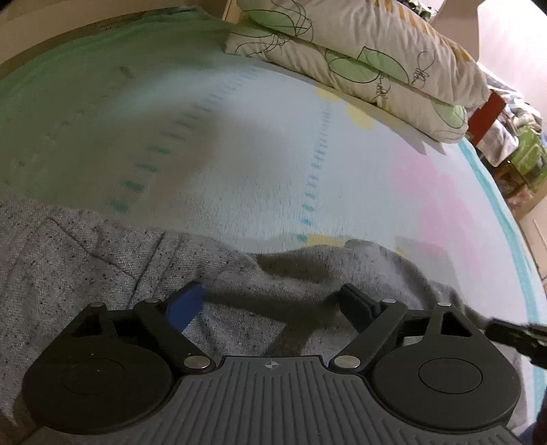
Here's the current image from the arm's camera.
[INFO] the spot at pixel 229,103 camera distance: 31.2cm
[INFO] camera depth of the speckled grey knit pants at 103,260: 12.7cm
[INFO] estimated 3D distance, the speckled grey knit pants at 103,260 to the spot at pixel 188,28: 68.1cm
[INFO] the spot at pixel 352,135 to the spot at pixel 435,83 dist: 29.8cm
